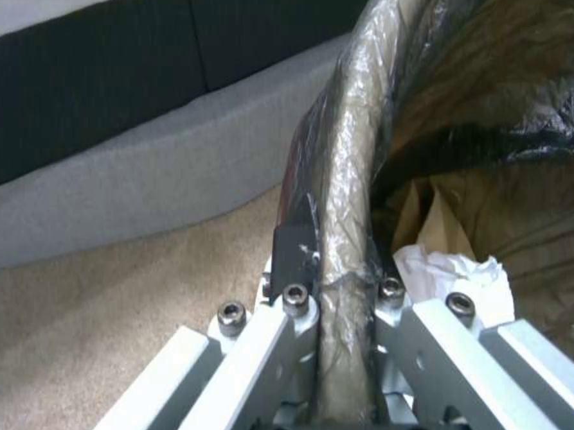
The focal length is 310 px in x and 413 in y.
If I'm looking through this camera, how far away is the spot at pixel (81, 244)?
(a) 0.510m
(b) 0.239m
(a) 0.510m
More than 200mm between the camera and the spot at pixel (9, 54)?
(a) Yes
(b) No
(a) Yes
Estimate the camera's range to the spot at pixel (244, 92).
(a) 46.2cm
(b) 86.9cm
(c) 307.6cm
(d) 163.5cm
(a) 46.2cm
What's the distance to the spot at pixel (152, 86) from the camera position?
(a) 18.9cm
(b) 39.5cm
(b) 39.5cm
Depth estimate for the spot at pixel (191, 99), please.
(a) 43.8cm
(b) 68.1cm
(a) 43.8cm
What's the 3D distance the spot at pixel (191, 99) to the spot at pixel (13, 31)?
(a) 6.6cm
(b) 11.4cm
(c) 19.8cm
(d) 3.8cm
(c) 19.8cm
